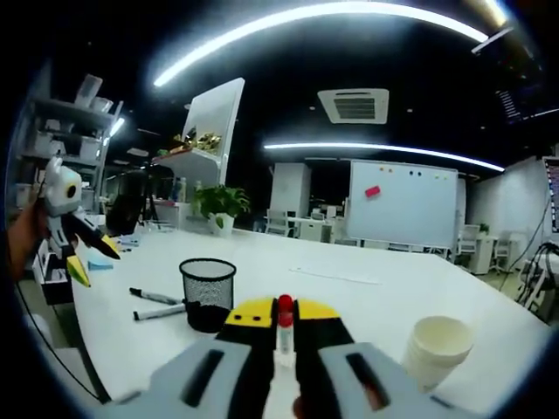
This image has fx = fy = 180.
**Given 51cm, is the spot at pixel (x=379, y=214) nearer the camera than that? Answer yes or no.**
no

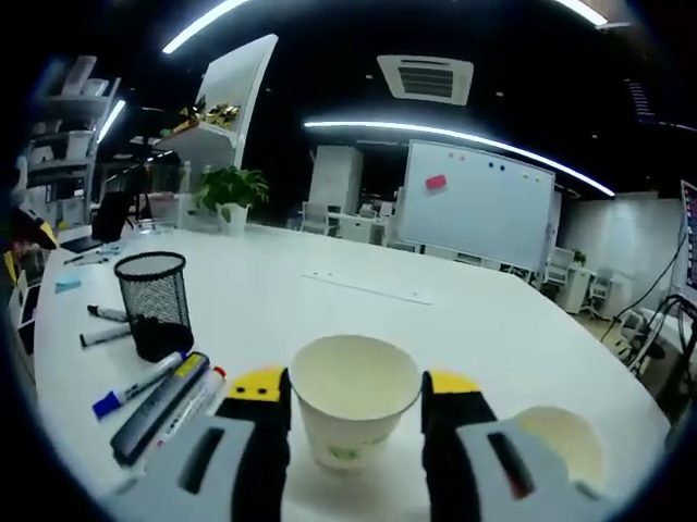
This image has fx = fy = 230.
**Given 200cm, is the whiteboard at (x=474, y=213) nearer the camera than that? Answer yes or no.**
yes

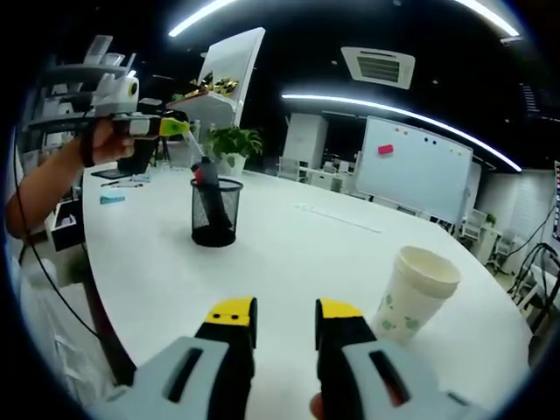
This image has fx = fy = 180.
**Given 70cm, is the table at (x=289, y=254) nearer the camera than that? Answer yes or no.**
yes

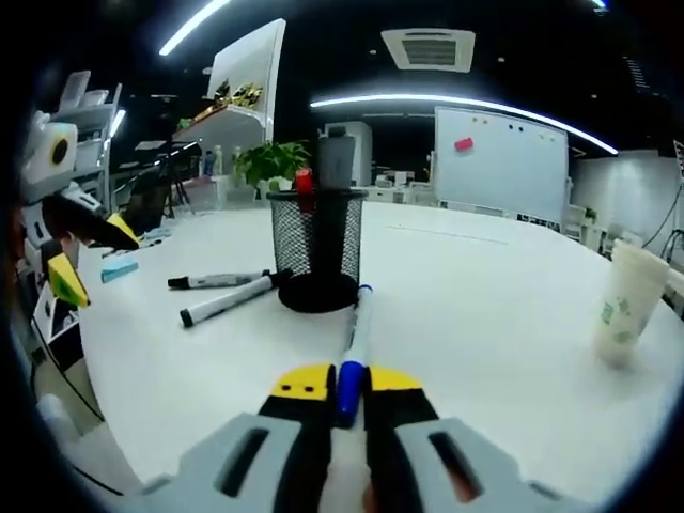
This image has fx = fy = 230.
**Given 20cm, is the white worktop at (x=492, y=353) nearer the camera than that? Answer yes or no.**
yes

